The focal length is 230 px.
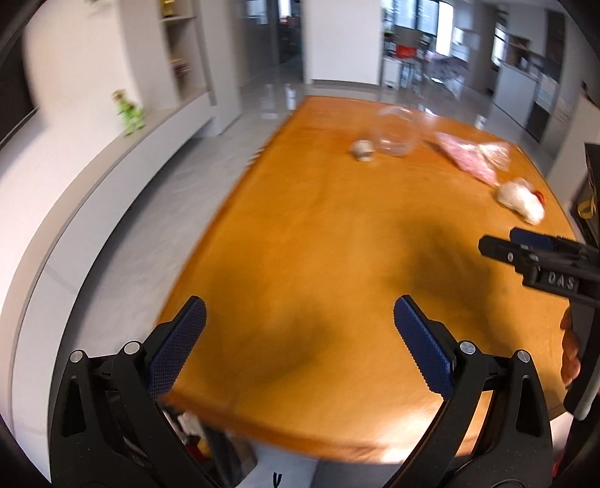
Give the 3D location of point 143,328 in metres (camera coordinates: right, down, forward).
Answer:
(-0.541, 0.289, 0.622)

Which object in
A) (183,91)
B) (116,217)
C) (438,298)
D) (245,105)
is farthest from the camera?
(245,105)

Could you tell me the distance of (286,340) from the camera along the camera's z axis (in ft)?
0.629

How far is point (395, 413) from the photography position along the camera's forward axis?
0.473 ft

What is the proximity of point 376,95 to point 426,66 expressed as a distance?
5.542 feet

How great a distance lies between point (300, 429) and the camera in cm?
14.3

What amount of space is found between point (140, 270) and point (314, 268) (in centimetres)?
84.0

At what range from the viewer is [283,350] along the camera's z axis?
0.612ft

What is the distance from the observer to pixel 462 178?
0.330 meters

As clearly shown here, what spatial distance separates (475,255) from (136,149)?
109.9 centimetres

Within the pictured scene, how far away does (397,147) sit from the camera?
1.198 ft

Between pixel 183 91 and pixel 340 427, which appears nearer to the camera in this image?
pixel 340 427

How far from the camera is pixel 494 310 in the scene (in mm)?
187

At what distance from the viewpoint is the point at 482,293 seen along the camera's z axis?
20.2cm

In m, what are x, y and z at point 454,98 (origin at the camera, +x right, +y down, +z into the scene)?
(2.398, -2.267, 2.533)

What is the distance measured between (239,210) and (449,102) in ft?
11.571

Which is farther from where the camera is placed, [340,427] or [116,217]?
[116,217]
